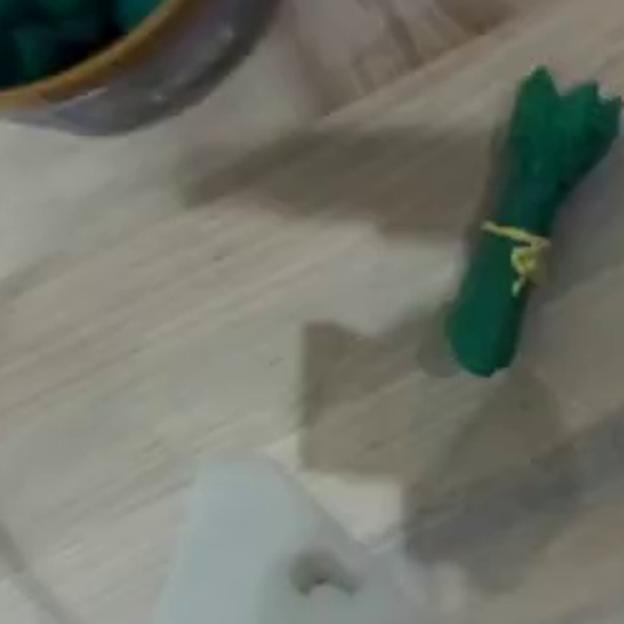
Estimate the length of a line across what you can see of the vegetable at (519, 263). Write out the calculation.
Actual size ≈ 9.5 cm
Opposite edges: (485, 375), (574, 86)
Size in the image = √((574 − 485)² + (375 − 86)²) = 302 px
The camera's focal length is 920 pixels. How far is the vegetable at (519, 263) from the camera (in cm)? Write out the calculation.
Depth = focal length × actual size ÷ size in the image = 920 × 9.5 ÷ 302 = 28.9 cm
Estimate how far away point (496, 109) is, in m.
0.310
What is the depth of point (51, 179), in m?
0.308
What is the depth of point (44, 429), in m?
0.317
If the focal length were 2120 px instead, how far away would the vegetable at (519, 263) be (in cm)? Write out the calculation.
Depth = focal length × actual size ÷ size in the image = 2120 × 9.5 ÷ 302 = 66.7 cm
